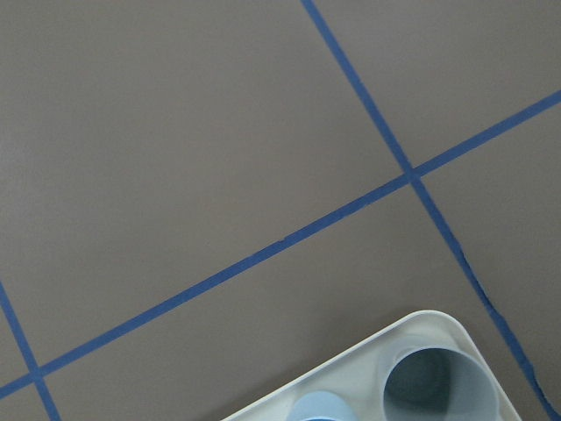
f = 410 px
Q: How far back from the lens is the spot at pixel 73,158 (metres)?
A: 0.401 m
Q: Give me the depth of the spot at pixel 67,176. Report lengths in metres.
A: 0.400 m
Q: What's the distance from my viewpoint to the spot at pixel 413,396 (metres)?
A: 0.347 m
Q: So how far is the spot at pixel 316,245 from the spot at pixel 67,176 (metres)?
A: 0.252 m
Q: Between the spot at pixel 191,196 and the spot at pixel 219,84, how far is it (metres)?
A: 0.113 m
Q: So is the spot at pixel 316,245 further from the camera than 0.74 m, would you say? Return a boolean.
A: false
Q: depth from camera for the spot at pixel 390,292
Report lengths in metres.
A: 0.363 m
